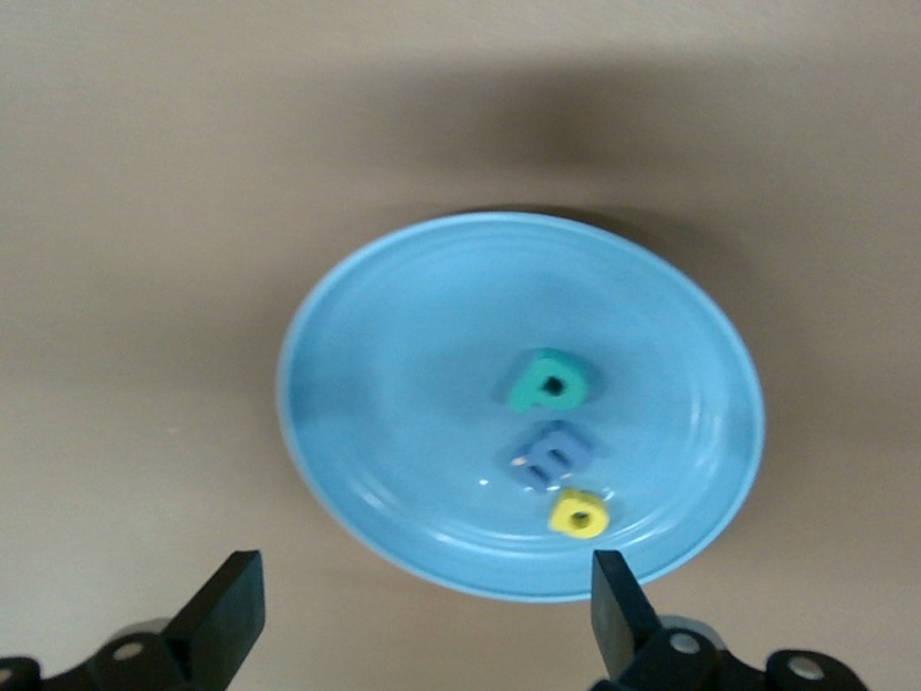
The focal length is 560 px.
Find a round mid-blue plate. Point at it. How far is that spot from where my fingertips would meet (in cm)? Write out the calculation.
Where the fingertips would meet: pixel (430, 562), depth ≈ 16.4 cm
Round mid-blue plate: pixel (374, 330), depth ≈ 23.5 cm
Ahead = object depth − fingertip depth = 23.5 − 16.4 = 7.1 cm
Right of the fingertips ≈ -2.8 cm
Down from the fingertips ≈ -7.1 cm
Straight-line distance = √(ahead² + right² + down²) = √(7.1² + (-2.8)² + (-7.1)²) = 10.4 cm
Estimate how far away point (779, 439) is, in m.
0.237
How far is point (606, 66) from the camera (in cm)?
18.0
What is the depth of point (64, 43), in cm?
20.6
